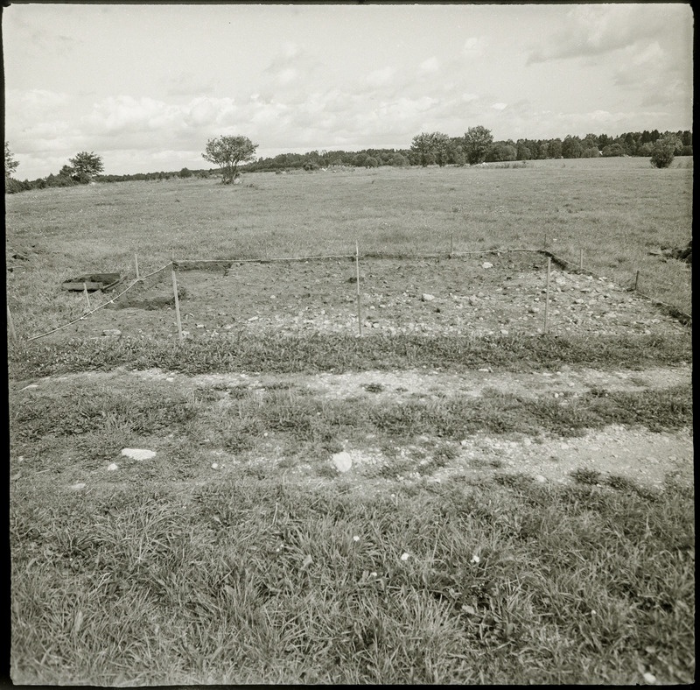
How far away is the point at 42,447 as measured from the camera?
205 inches

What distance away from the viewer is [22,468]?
4.88 meters

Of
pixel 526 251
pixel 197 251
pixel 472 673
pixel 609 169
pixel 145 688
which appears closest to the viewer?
pixel 145 688

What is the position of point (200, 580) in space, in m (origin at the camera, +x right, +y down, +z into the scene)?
(-1.03, 1.63, 3.33)

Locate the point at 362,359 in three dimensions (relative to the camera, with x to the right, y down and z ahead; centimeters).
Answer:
(20, 22, 749)

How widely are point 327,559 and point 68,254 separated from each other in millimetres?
18021

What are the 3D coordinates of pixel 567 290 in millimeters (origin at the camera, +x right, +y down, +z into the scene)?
(5120, -1288, 11328)

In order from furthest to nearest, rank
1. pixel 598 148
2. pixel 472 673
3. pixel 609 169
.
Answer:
pixel 598 148, pixel 609 169, pixel 472 673

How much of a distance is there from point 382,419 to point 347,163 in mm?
77905

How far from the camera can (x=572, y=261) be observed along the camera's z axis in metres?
14.1

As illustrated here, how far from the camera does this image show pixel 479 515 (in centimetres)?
400

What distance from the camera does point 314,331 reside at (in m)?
9.06

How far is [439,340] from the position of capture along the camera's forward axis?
8070mm

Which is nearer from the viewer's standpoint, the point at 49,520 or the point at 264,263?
the point at 49,520

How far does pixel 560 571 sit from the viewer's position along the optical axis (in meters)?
3.31

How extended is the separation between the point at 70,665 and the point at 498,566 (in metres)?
2.72

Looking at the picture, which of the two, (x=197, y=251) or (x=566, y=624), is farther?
(x=197, y=251)

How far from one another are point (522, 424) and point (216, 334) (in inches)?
228

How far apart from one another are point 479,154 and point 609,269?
71464mm

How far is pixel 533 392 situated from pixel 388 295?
558cm

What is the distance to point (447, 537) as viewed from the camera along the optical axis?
3646 mm

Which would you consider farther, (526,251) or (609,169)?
(609,169)

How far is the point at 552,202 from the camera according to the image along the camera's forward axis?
26891 mm
